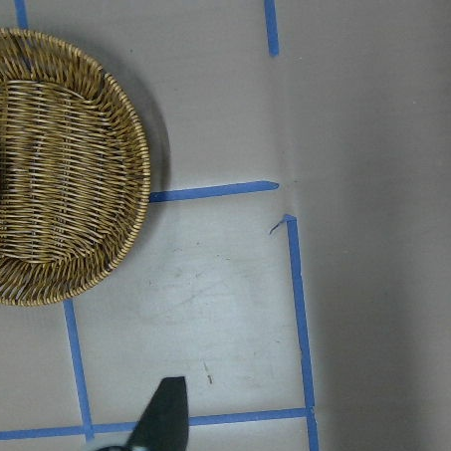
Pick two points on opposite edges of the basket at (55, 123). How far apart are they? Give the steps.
Actual span ~ 23.5 cm
Edges: (54, 38), (54, 302)
Span in pixels = 302 - 38 = 264 px
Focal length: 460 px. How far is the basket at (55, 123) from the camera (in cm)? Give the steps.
Distance from the camera = focal length * actual span / span in pixels = 460 * 23.5 / 264 = 40.9 cm
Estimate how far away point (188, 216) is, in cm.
45.6
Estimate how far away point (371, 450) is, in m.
0.479
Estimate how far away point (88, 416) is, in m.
0.484
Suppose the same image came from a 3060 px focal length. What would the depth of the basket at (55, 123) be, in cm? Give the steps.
Distance from the camera = focal length * actual span / span in pixels = 3060 * 23.5 / 264 = 272.4 cm
